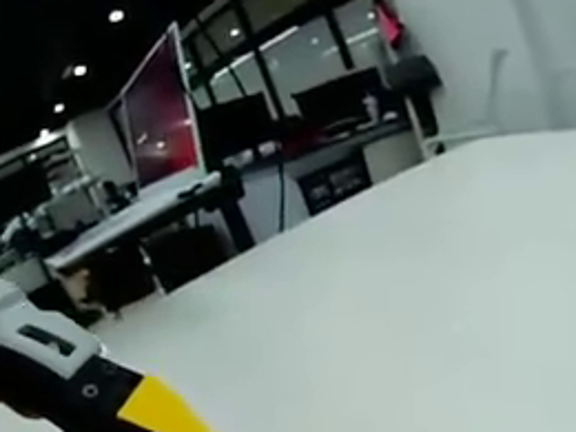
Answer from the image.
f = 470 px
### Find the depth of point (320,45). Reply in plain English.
The range from the camera to point (320,45) is 12.0 ft.

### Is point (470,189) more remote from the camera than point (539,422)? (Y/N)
Y

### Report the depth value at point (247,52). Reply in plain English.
The distance from the camera to point (247,52) is 13.7 ft.

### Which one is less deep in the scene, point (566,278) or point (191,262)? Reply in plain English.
Measured from the camera, the closer of point (566,278) and point (191,262) is point (566,278).

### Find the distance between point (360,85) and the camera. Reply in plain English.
Along the camera's viewing axis, point (360,85) is 9.4 ft out.

